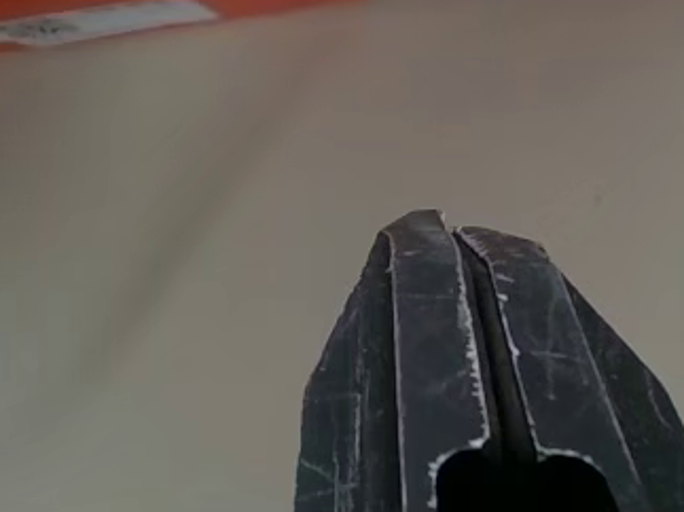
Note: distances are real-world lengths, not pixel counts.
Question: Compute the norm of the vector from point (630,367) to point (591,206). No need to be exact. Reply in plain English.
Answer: Measured in 3D, the distance from point (630,367) to point (591,206) is 135 mm.

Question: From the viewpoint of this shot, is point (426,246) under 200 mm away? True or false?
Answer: true

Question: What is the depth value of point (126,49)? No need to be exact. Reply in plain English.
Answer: Point (126,49) lies at roughly 201 mm from the camera.

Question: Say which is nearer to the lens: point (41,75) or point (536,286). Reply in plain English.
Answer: In the depth comparison of point (41,75) and point (536,286), the closer one is point (536,286).

